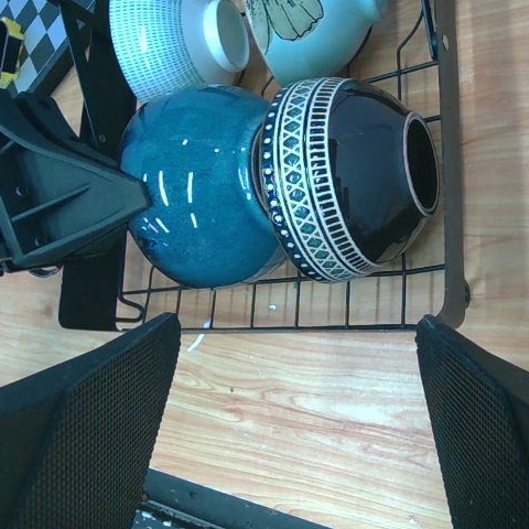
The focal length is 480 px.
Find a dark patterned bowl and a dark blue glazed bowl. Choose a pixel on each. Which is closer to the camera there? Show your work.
Dark patterned bowl: at (347, 157), depth ≈ 21.2 cm
Dark blue glazed bowl: at (201, 231), depth ≈ 23.5 cm
Depths: 21.2 < 23.5
Closer to the camera: dark patterned bowl
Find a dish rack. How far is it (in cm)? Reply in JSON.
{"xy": [285, 303], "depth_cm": 34.2}
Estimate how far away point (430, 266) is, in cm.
29.2
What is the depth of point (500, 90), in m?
0.29
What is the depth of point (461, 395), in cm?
10.4
